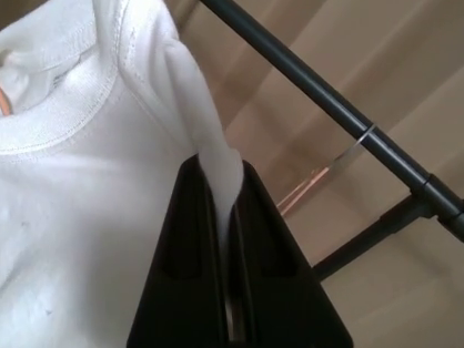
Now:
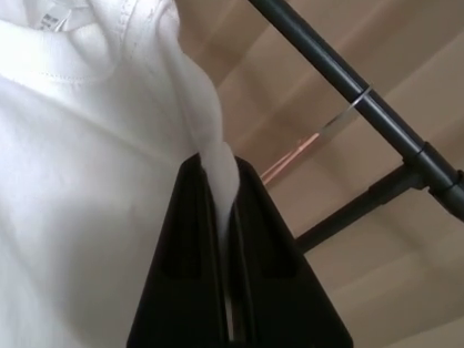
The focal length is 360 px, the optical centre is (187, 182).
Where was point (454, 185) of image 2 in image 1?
[461, 214]
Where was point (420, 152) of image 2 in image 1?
[425, 183]
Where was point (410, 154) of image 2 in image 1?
[416, 185]
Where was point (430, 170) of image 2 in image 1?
[436, 199]
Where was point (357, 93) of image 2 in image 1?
[362, 131]
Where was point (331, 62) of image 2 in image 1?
[335, 103]
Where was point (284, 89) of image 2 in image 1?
[297, 122]
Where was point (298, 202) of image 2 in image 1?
[316, 230]
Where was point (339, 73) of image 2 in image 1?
[343, 113]
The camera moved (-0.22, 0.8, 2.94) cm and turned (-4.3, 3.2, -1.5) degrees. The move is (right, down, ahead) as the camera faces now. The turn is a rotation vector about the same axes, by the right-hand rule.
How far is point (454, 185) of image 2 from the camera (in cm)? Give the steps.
Match in image 1: (461, 214)
Lens distortion: too large to triangulate
Estimated depth ≈ 31.5 cm
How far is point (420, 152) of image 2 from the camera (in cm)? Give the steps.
Match in image 1: (425, 183)
Lens distortion: small
Without the rotation = (425, 183) rotated by (4.3, -3.2, 1.5) degrees = (398, 162)
Parallax in x = 398 - 420 = -22 px
Pixels from centre = 398 - 187 = 211 px
Depth = (focal length · move right - pixels from centre · move ahead) / parallax = (360 · (-0.22) - 211 · 2.94) / (-22) = (-79.2 - 620.34) / (-22) = -699.54 / (-22) = 31.8 cm
